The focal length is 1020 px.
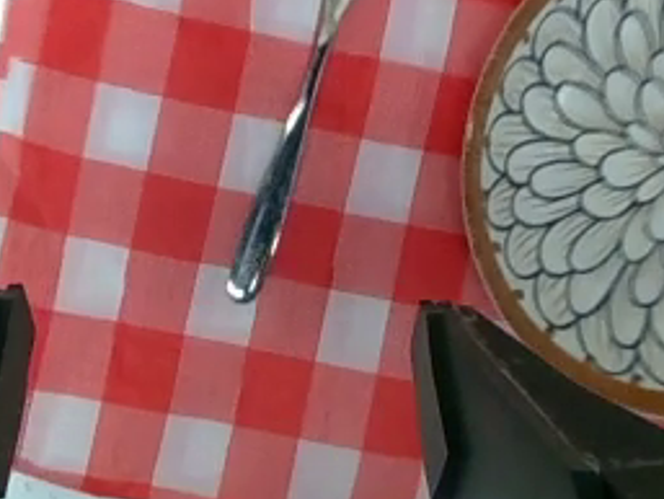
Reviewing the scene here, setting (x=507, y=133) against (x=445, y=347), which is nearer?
(x=445, y=347)

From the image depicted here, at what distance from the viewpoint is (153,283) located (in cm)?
41.4

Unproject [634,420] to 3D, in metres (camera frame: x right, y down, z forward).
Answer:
(0.029, 0.016, 0.100)

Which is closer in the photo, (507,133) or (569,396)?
(569,396)

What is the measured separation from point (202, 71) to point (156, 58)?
1.9 centimetres

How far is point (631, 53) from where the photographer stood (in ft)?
1.381

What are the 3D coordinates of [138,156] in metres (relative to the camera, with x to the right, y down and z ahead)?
(-0.078, -0.038, 0.402)

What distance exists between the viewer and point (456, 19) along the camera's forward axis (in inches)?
16.17

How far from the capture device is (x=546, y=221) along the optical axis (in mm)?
427

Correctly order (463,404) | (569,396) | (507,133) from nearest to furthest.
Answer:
(569,396)
(463,404)
(507,133)

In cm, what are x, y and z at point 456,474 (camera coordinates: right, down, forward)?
(1.6, 2.9, 13.3)

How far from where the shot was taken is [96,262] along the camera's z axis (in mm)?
409

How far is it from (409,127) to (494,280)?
2.78 inches

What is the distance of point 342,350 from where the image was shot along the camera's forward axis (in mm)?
430

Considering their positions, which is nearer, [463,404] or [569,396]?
[569,396]

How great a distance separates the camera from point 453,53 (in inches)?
16.24

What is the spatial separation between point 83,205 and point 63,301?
0.130ft

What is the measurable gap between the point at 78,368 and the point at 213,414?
5.9 cm

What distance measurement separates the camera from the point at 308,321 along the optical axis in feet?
1.399

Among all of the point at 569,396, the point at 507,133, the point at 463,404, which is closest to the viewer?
the point at 569,396

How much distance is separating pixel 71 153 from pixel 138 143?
0.089ft

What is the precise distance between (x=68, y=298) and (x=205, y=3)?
0.428 ft

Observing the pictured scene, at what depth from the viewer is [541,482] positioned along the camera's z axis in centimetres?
9.4
